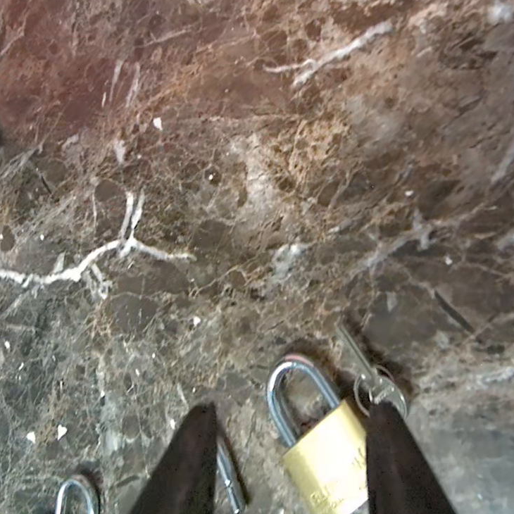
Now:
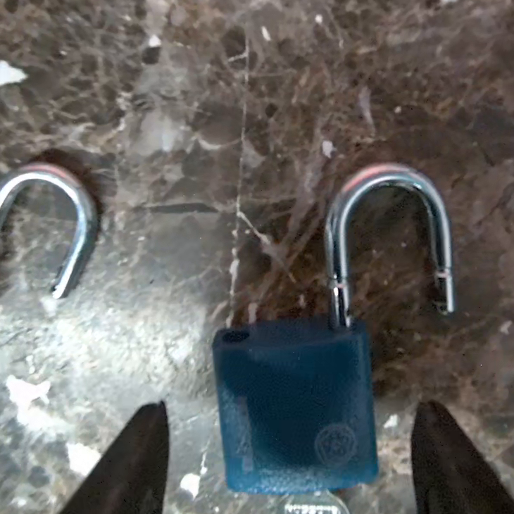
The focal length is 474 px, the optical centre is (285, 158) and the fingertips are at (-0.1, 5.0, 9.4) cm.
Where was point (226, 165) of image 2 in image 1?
[138, 449]
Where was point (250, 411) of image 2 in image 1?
out of view
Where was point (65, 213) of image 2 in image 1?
[88, 499]
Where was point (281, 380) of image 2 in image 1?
out of view
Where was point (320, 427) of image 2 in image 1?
out of view
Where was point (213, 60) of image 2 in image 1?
[122, 394]
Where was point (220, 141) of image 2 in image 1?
[133, 436]
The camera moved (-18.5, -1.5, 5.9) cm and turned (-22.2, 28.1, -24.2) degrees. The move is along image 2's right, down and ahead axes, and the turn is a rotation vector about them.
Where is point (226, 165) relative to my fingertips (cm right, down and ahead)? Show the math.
Same point in image 1: (138, 449)
Lens distortion: small
Without the rotation = (138, 449) rotated by (22.2, -28.1, 24.2) degrees = (-248, 144)
Parallax in x = -248 - 226 = -474 px
Pixels from centre = -248 - 285 = -533 px
Depth = (focal length · move right - pixels from centre · move ahead) / parallax = (474 · (-18.5) - (-533) · 5.9) / (-474) = (-8769 - (-3144.7)) / (-474) = -5624.3 / (-474) = 11.9 cm
Right of the camera = (x - centre x) · depth / focal length = (226 - 285) · 11.9 / 474 = -1.5 cm
Down from the camera = (y - centre y) · depth / focal length = (165 - 158) · 11.9 / 474 = 0.2 cm
From the fingertips = (right, down, depth) - fingertips = (-1.5, 0.2, 11.9) - (-0.1, 5.0, 9.4) = (-1.4, -4.8, 2.5) cm
Between the fingers? no
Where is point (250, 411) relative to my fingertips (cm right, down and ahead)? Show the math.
Same point in image 1: out of view, so can't triangulate
Estimated depth ≈ 11.0 cm
Right of the camera ≈ -0.8 cm
Down from the camera ≈ 5.5 cm
From the fingertips = (right, down, depth) - fingertips = (-0.8, 5.5, 11.0) - (-0.1, 5.0, 9.4) = (-0.7, 0.5, 1.6) cm
Between the fingers? maybe
